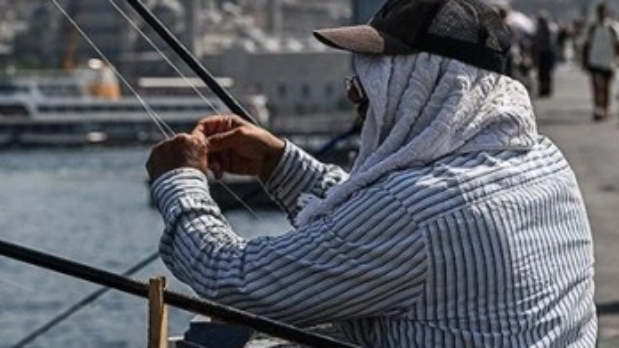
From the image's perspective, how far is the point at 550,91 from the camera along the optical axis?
154 feet

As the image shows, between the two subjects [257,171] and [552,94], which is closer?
[257,171]

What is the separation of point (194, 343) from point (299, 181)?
45 cm

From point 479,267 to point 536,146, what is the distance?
1.20 ft

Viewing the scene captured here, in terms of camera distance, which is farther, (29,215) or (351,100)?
(29,215)

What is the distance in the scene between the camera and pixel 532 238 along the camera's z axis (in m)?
4.27

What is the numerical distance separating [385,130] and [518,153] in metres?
0.23

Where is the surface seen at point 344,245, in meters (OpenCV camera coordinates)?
(0.06, 0.12, 4.20)

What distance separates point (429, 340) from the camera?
4.23 meters

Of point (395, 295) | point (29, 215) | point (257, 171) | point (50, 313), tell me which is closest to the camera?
point (395, 295)

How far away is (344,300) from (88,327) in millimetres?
26369

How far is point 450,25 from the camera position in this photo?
4283 mm

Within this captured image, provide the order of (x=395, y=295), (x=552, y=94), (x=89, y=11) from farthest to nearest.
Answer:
(x=552, y=94) > (x=89, y=11) > (x=395, y=295)

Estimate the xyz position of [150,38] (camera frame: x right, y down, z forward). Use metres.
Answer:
(-0.36, -0.30, 5.84)

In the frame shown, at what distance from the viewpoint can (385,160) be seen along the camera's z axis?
4.25 metres

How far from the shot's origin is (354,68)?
435 cm

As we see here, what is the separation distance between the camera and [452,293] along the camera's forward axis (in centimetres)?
419

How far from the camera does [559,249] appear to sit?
4360 mm

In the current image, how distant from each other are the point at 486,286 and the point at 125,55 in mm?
13696

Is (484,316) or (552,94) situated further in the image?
(552,94)

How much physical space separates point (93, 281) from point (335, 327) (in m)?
0.42

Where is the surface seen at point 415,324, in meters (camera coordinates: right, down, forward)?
(0.17, 0.25, 4.25)

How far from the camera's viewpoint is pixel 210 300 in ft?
14.4
